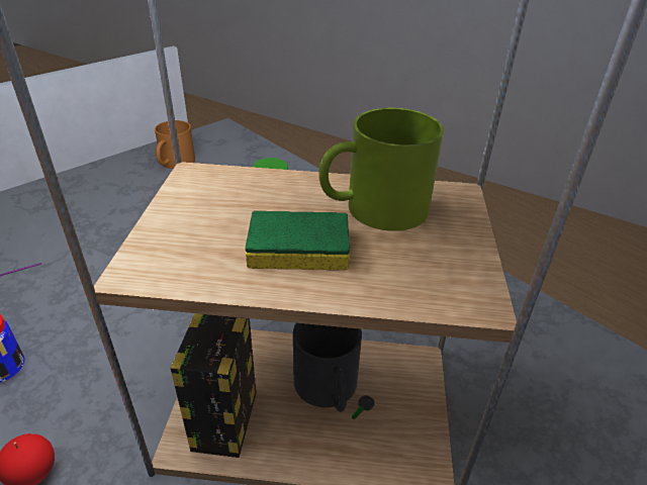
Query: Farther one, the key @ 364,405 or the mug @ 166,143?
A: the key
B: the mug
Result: B
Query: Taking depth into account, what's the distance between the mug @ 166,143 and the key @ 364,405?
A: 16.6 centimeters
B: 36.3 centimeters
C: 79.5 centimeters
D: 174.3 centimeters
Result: C
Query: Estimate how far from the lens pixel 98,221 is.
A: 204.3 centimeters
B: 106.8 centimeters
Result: B
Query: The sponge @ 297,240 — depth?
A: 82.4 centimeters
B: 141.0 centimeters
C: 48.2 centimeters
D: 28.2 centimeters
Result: C
